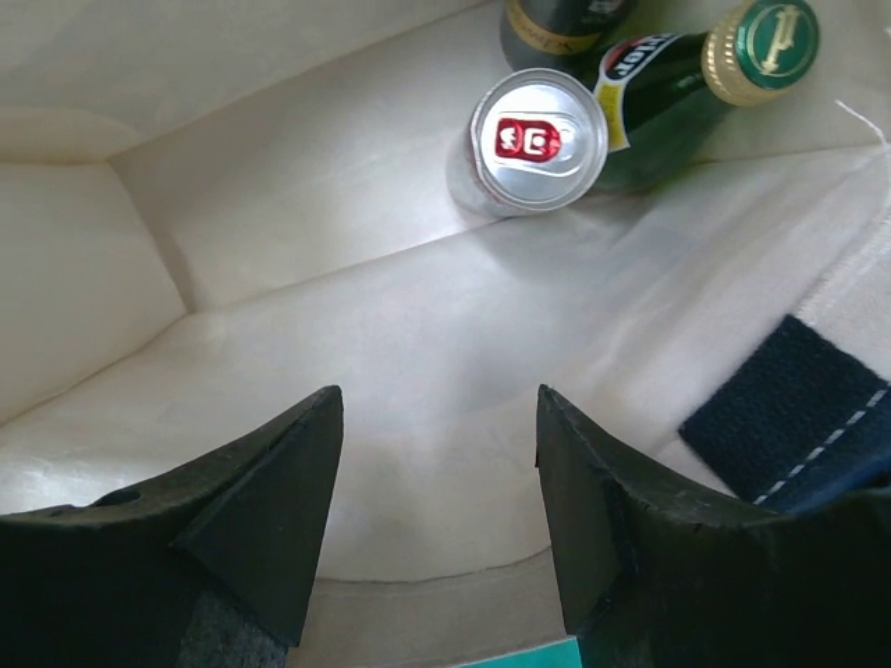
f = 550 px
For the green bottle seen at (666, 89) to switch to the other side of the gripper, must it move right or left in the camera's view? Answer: left
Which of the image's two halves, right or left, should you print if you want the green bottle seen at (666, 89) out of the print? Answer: left
